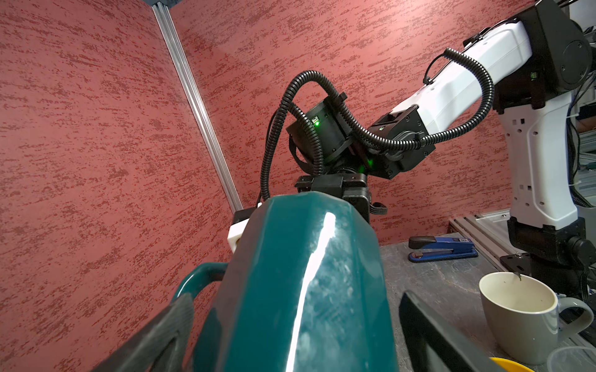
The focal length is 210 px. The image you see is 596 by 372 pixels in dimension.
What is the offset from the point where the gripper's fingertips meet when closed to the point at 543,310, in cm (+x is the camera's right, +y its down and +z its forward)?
(37.4, 12.8, 22.0)

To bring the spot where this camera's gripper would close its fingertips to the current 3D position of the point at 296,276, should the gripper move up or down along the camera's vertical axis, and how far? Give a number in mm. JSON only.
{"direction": "up", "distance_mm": 20}

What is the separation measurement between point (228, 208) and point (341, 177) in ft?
2.325

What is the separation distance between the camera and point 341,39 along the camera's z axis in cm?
63.2

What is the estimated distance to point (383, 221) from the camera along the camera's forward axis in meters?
0.749

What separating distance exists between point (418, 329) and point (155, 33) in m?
0.925

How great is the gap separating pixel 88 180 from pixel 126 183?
7.1 centimetres

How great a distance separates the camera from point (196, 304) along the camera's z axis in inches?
22.21

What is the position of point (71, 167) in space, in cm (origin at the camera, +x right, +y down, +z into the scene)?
(-40.9, -2.9, 38.1)

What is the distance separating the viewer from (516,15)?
273mm

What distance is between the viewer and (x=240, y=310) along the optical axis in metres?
0.068

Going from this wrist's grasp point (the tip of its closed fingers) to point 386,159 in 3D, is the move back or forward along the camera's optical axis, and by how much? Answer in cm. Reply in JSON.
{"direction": "forward", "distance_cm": 14.8}

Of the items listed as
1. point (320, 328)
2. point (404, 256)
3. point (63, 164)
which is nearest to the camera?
point (320, 328)

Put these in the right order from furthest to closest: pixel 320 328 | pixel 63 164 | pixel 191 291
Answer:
pixel 63 164 > pixel 191 291 > pixel 320 328

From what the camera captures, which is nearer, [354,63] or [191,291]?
[191,291]

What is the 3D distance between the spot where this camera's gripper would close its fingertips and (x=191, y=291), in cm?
7.1

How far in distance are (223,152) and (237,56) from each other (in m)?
0.318

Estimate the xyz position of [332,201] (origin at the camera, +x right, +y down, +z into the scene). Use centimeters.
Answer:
(1.8, 0.8, 10.5)

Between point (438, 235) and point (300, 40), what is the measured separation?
764 mm

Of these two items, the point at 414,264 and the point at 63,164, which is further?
the point at 414,264

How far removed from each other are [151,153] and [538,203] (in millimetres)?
805

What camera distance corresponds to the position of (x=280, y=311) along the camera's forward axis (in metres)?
0.065

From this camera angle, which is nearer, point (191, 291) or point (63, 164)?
point (191, 291)

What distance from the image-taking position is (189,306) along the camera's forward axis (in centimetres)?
9.3

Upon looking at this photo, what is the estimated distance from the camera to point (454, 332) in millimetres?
70

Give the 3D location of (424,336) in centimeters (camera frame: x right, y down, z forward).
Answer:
(4.8, 5.4, 7.9)

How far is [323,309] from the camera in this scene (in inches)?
2.64
